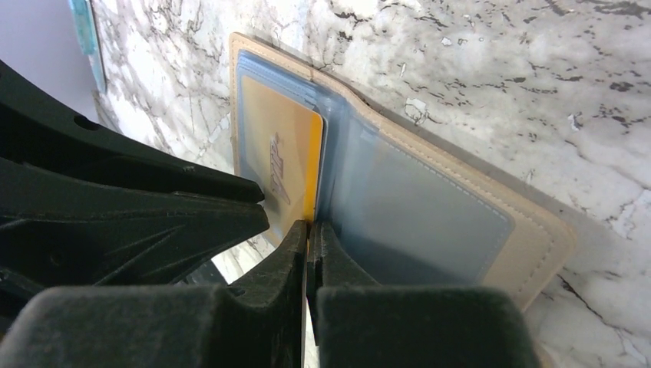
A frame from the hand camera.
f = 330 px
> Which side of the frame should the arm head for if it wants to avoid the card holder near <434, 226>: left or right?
left
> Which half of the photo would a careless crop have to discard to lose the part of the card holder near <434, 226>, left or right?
right
